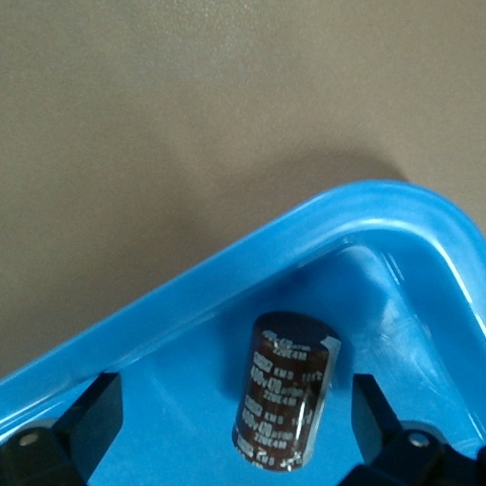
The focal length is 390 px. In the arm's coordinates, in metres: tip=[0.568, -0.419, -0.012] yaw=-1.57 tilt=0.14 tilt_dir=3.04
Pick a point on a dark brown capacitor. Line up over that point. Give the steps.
Dark brown capacitor: pixel (284, 406)
Going straight down, the gripper lands at: (236, 395)
Gap right in the image ≈ 0.018 m
Gap up in the image ≈ 0.019 m, ignoring height (the point only appears below the landing spot because of the viewpoint)
Image right, in the arm's axes = (cos(yaw), sin(yaw)) = (cos(-1.57), sin(-1.57)) = (0.001, -1.000)
Image up, in the arm's axes = (-sin(yaw), cos(yaw)) = (1.000, 0.001)
Move = gap right × image right + gap up × image up = 0.018 × (0.001, -1.000) + 0.019 × (1.000, 0.001) = (0.019, -0.018) m
Goal = tip + move = (0.568, -0.419) + (0.019, -0.018) = (0.587, -0.437) m
Length of the move = √(0.019² + (-0.018)²) = 0.026 m
Lined up before the move (within 0.02 m)? 0.026 ≥ 0.02, so no
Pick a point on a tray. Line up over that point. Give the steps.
Tray: pixel (238, 273)
Going straight down, the gripper lands at: (236, 395)
Gap right in the image ≈ 0.005 m
Gap up in the image ≈ 0.064 m
Image right, in the arm's axes = (cos(yaw), sin(yaw)) = (cos(-1.57), sin(-1.57)) = (0.001, -1.000)
Image up, in the arm's axes = (-sin(yaw), cos(yaw)) = (1.000, 0.001)
Move = gap right × image right + gap up × image up = 0.005 × (0.001, -1.000) + 0.064 × (1.000, 0.001) = (0.064, -0.005) m
Goal = tip + move = (0.568, -0.419) + (0.064, -0.005) = (0.632, -0.424) m
Length of the move = √(0.064² + (-0.005)²) = 0.064 m
Lined up before the move (within 0.02 m)? 0.064 ≥ 0.02, so no
